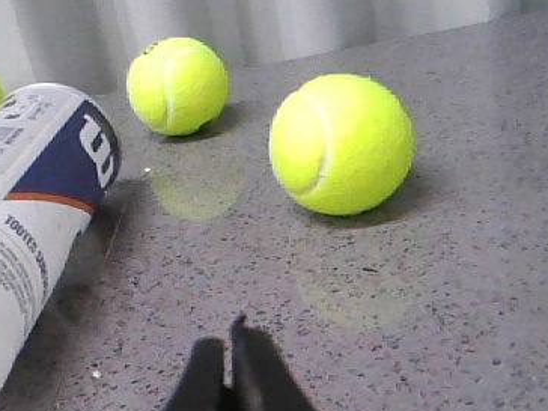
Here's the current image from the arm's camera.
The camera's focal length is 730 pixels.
Suppose the gripper grabbed at its current spot and missed the ball; from the camera's view, was the ball to the right or left of the miss?
right
If a wipe transition reveals the image starting from the left edge, is the gripper revealed before or after the ball?
before
